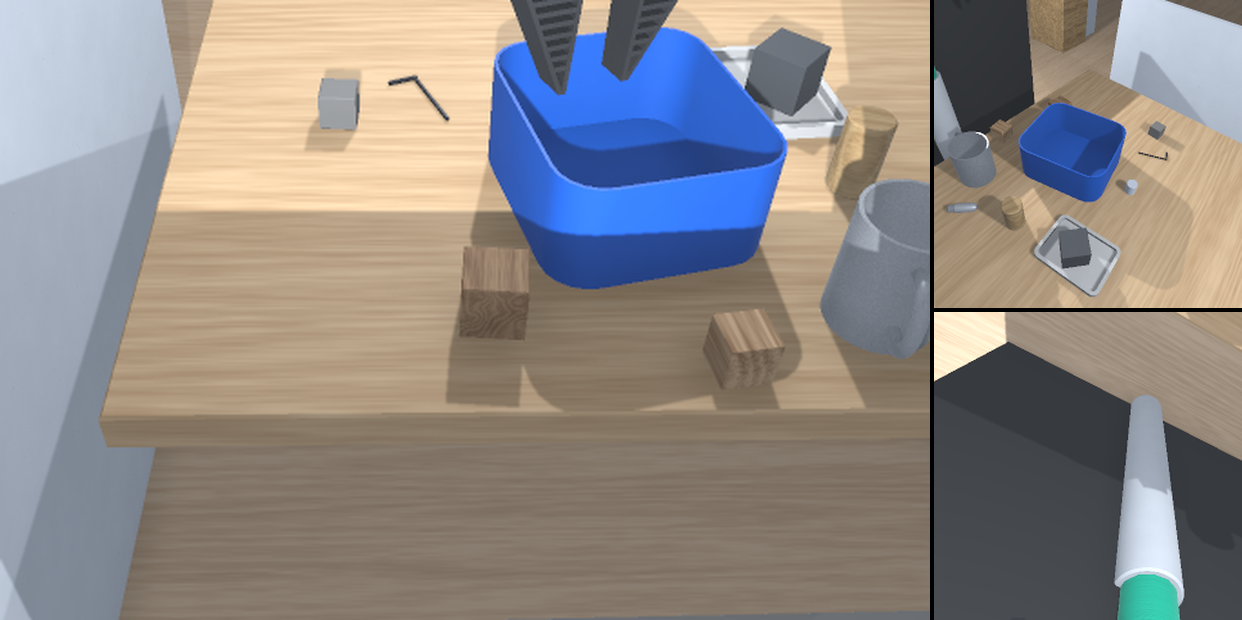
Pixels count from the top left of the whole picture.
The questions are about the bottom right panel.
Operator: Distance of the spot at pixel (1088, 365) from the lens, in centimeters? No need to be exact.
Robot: Roughly 100 centimeters
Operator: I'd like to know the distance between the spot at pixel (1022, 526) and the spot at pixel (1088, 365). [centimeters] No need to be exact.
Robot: Roughly 65 centimeters
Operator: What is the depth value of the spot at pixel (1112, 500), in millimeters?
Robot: Roughly 586 millimeters
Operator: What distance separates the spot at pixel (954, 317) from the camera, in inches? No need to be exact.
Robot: Roughly 39 inches
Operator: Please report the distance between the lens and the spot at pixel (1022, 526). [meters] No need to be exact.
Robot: Roughly 0.46 meters
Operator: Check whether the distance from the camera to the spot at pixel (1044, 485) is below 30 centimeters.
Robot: No
